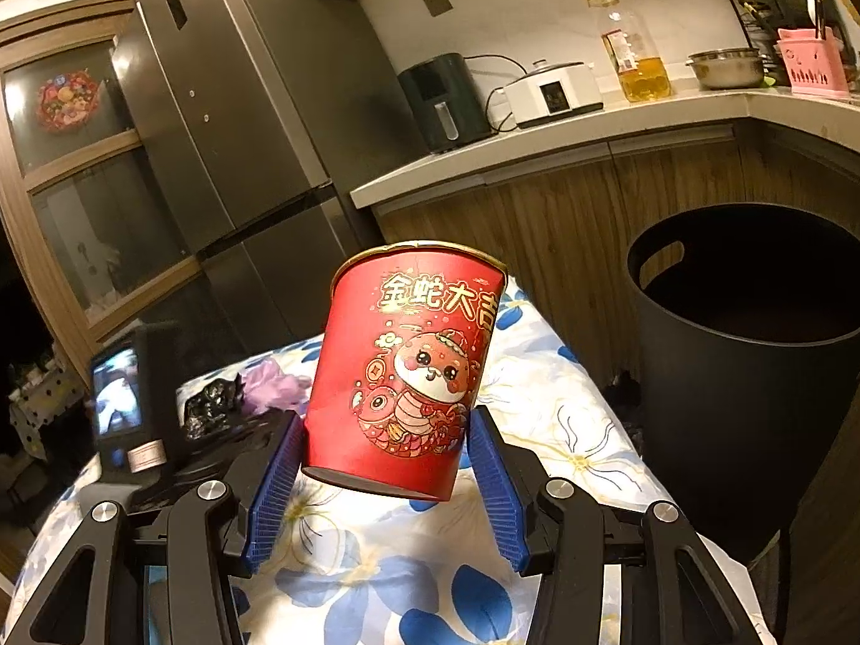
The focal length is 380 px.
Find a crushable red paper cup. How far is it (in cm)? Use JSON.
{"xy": [411, 319], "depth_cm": 12.1}
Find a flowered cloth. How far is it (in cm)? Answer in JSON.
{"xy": [387, 617], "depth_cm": 15.9}
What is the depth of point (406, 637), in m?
0.144
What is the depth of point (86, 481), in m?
0.397
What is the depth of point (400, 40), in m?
1.135
